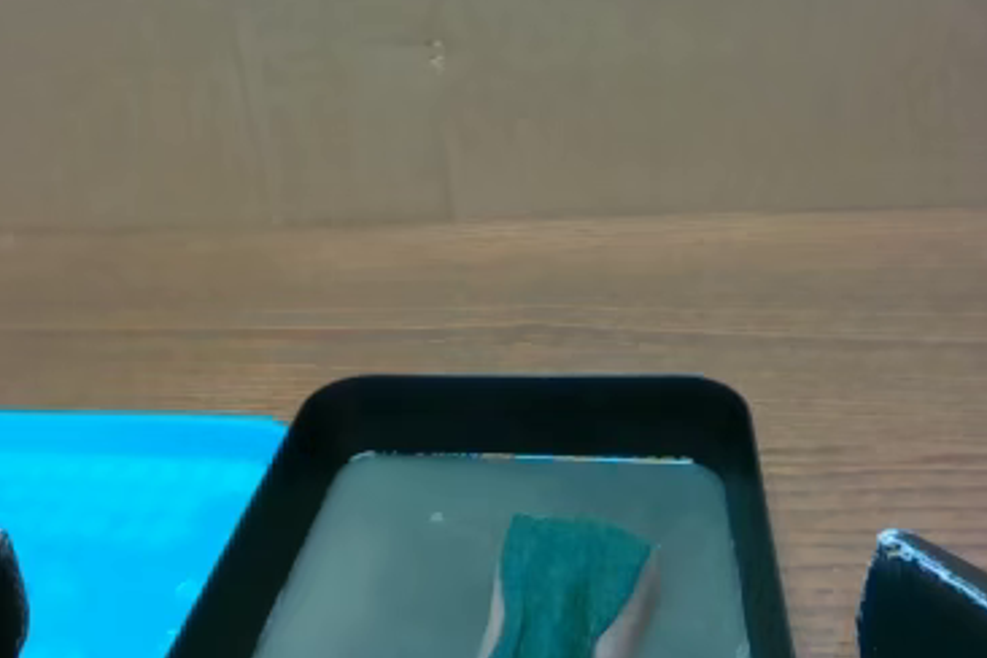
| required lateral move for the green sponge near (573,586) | right |
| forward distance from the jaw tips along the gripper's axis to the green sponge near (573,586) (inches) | 5.8 |
